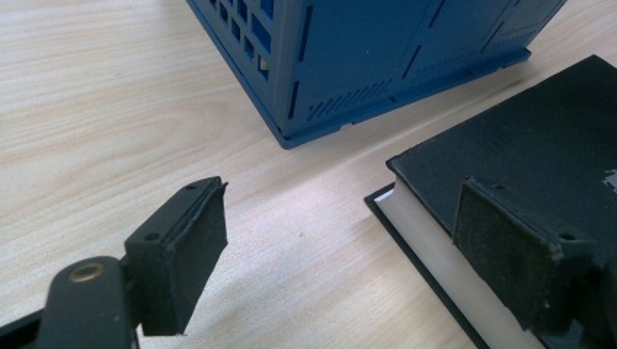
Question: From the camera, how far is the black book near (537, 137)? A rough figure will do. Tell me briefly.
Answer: Relative to the camera, the black book near (537, 137) sits at a depth of 17 centimetres.

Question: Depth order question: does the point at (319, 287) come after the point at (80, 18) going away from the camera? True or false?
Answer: false

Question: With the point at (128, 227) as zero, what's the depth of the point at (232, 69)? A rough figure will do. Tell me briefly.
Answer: Relative to the point at (128, 227), the point at (232, 69) is further back by 6 centimetres.

